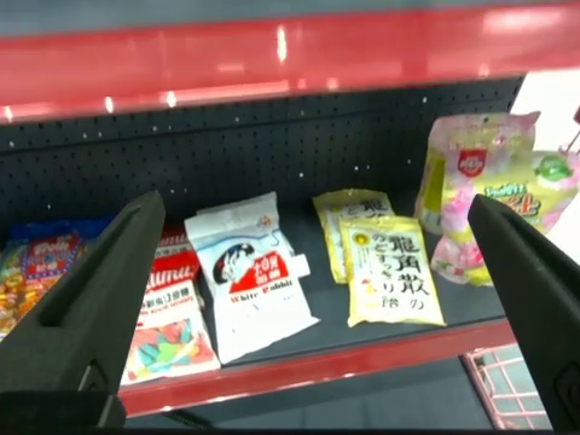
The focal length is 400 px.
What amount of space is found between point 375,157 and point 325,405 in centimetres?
54.1

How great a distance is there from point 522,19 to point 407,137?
431 mm

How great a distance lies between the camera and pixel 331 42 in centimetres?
22.7

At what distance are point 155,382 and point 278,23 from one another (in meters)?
0.45

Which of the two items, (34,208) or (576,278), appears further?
(34,208)

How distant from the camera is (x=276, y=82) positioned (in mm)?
229

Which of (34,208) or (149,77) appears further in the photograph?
(34,208)

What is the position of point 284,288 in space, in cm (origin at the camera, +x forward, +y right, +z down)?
(55.0, -0.7, 9.8)

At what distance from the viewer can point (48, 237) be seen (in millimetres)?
614

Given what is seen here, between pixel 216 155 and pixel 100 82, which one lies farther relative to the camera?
pixel 216 155

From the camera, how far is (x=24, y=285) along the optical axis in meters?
0.55

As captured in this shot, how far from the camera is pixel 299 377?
1.724ft

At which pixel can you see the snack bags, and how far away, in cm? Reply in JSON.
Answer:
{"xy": [248, 290], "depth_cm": 54.3}

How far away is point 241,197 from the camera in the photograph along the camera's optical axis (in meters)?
0.69

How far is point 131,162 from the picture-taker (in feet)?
1.97

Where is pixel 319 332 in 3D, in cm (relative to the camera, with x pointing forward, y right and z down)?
(53.6, 4.0, 15.7)

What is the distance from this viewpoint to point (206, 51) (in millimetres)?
219

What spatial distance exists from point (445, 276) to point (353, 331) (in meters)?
0.17
